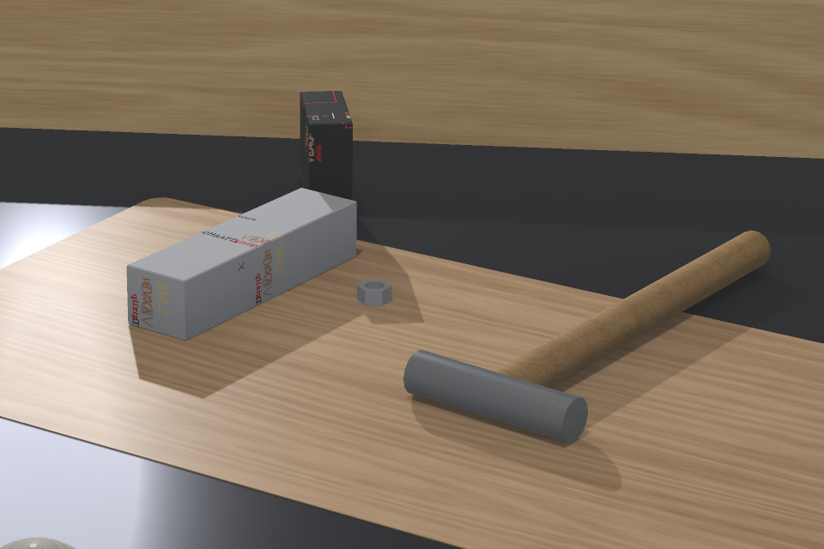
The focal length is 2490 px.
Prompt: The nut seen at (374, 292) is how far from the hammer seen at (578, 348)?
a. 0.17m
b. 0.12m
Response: a. 0.17m

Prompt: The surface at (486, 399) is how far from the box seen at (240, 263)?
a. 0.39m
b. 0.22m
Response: b. 0.22m

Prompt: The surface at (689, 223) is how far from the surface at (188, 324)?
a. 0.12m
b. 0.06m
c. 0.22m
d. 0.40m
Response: d. 0.40m

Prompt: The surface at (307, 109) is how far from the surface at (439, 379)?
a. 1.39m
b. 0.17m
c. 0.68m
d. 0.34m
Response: d. 0.34m

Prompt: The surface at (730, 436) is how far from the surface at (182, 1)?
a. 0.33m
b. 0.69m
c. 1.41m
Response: b. 0.69m

